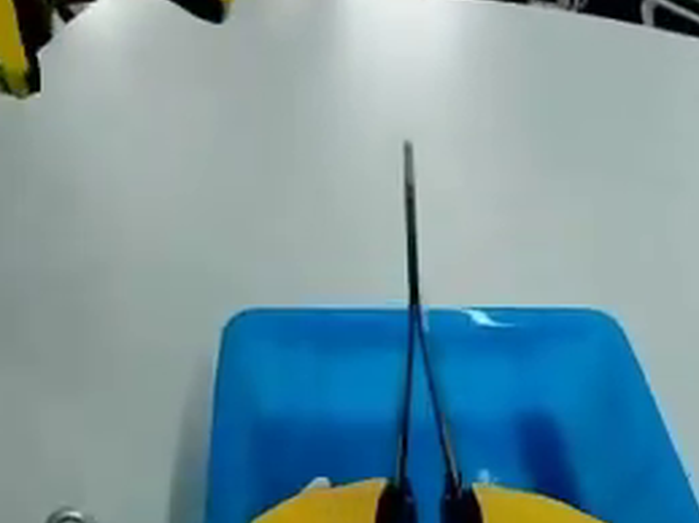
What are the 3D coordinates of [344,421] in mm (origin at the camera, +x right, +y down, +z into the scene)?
(-3, 54, 189)

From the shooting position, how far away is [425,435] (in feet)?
0.63

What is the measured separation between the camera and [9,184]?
292mm

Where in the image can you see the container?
[568, 411]

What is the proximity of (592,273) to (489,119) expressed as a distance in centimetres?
15.7

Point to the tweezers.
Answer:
(414, 279)

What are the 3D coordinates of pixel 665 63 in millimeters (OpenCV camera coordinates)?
(346, -220, 535)

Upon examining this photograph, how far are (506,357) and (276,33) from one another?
0.40m

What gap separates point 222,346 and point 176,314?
8.3cm

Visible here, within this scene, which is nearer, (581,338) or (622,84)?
(581,338)

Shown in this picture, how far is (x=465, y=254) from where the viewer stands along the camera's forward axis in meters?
0.27

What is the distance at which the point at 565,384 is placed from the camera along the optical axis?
0.18 meters

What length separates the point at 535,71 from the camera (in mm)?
459

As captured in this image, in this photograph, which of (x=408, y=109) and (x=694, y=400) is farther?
(x=408, y=109)

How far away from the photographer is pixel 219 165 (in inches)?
12.38

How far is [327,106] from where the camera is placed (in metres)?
0.38

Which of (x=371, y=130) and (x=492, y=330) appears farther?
(x=371, y=130)

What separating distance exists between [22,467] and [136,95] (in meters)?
0.28

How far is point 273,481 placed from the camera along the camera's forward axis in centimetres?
17.7
